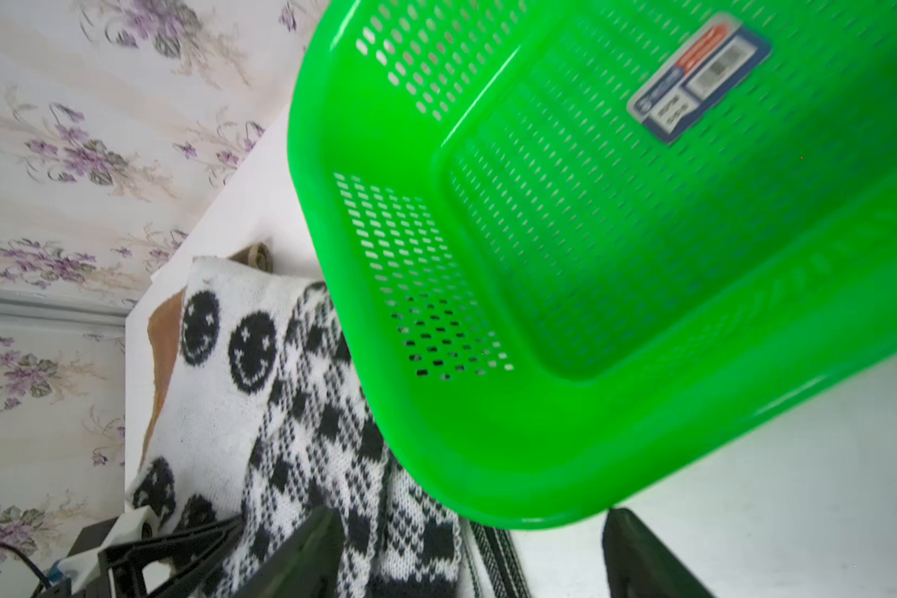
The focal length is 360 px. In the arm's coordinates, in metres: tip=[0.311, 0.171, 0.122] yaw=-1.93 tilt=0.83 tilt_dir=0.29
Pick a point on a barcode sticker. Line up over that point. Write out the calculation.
Barcode sticker: pixel (725, 50)
Going straight down, the gripper lands at: (512, 500)
Offset right in the image ≈ 0.076 m
Offset up in the image ≈ 0.188 m
Image right, in the arm's axes = (cos(yaw), sin(yaw)) = (cos(-1.93), sin(-1.93)) = (-0.352, -0.936)
Image up, in the arm's axes = (-sin(yaw), cos(yaw)) = (0.936, -0.352)
Move = offset right · image right + offset up · image up = 0.076 · (-0.352, -0.936) + 0.188 · (0.936, -0.352) = (0.149, -0.137) m
Goal = tip + move = (0.311, 0.171) + (0.149, -0.137) = (0.460, 0.034) m
Distance to move = √(0.149² + (-0.137)²) = 0.202 m
Lined up already (within 0.02 m)? 0.202 ≥ 0.02, so no
